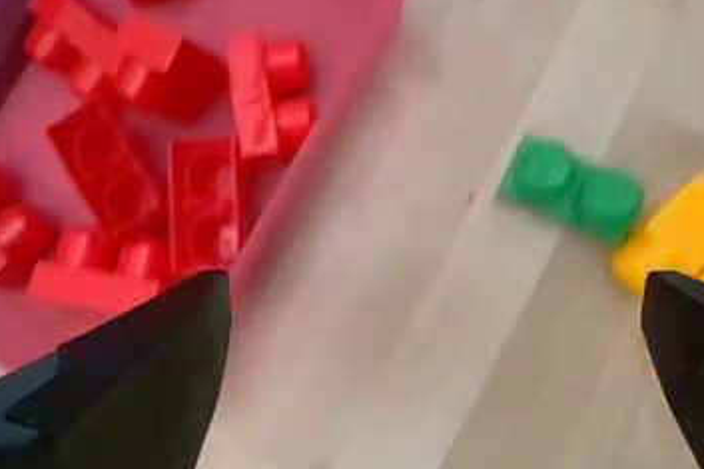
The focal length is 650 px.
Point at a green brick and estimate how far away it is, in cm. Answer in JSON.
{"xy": [587, 194], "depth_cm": 29.3}
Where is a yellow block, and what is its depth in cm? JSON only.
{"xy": [699, 222], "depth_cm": 29.4}
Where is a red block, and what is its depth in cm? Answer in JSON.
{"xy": [108, 170], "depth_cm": 31.0}
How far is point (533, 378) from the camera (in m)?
0.32
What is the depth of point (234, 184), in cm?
29.9
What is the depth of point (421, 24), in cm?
34.2
